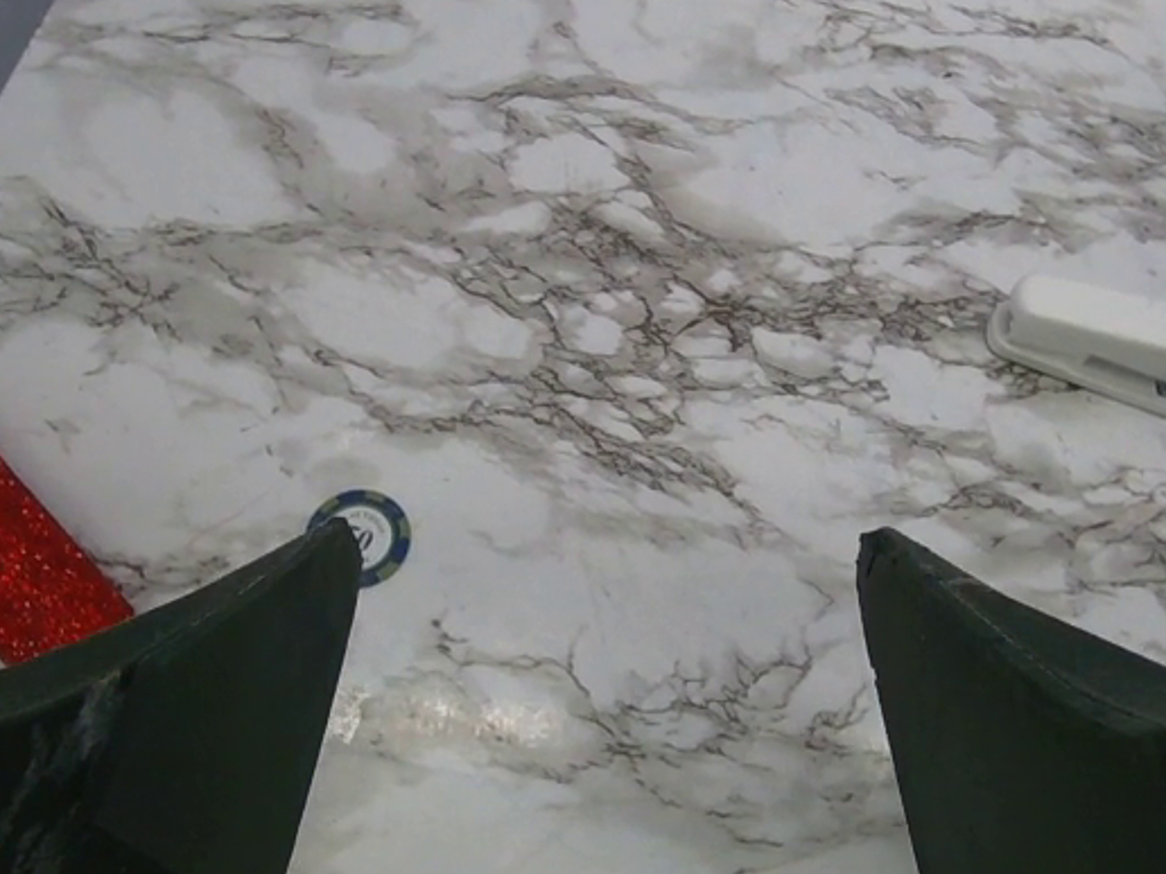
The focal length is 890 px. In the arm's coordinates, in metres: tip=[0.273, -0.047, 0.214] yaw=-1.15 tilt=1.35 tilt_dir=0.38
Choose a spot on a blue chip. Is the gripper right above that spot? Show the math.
Blue chip: pixel (378, 522)
Spot straight below the gripper: (547, 731)
Error right in the picture ≈ -0.070 m
Error up in the picture ≈ 0.078 m
Picture right, in the arm's axes = (cos(yaw), sin(yaw)) = (cos(-1.15), sin(-1.15)) = (0.408, -0.913)
Picture up, in the arm's axes = (-sin(yaw), cos(yaw)) = (0.913, 0.408)
Move = error right * picture right + error up * picture up = -0.070 * (0.408, -0.913) + 0.078 * (0.913, 0.408) = (0.043, 0.096) m
Target = tip + move = (0.273, -0.047) + (0.043, 0.096) = (0.316, 0.049) m
Length of the move = sqrt(0.043^2 + 0.096^2) = 0.105 m
Lined up (within 0.02 m)? 0.105 >= 0.02, so no
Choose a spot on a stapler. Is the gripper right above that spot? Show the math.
Stapler: pixel (1137, 348)
Spot straight below the gripper: (547, 731)
Error right in the picture ≈ 0.253 m
Error up in the picture ≈ 0.161 m
Picture right, in the arm's axes = (cos(yaw), sin(yaw)) = (cos(-1.15), sin(-1.15)) = (0.408, -0.913)
Picture up, in the arm's axes = (-sin(yaw), cos(yaw)) = (0.913, 0.408)
Move = error right * picture right + error up * picture up = 0.253 * (0.408, -0.913) + 0.161 * (0.913, 0.408) = (0.250, -0.165) m
Target = tip + move = (0.273, -0.047) + (0.250, -0.165) = (0.523, -0.212) m
Length of the move = sqrt(0.250^2 + (-0.165)^2) = 0.300 m
Lined up (within 0.02 m)? 0.300 >= 0.02, so no
